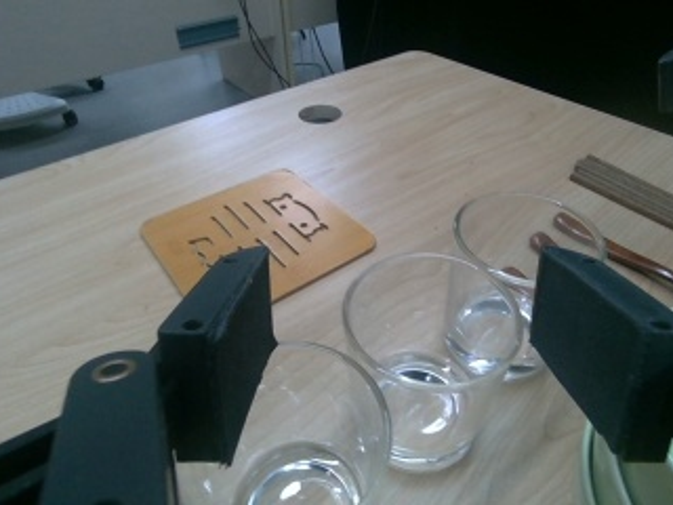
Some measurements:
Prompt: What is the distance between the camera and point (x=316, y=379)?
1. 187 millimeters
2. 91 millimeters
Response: 1.

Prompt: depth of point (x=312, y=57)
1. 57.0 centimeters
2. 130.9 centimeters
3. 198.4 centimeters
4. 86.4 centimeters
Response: 3.

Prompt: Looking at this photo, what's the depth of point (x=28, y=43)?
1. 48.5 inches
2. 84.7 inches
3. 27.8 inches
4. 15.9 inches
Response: 1.

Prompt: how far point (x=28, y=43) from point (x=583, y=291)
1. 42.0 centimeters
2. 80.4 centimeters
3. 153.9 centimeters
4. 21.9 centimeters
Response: 3.

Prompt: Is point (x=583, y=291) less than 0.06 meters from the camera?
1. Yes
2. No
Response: 2.

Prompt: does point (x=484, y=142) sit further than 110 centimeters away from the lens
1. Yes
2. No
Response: 2.

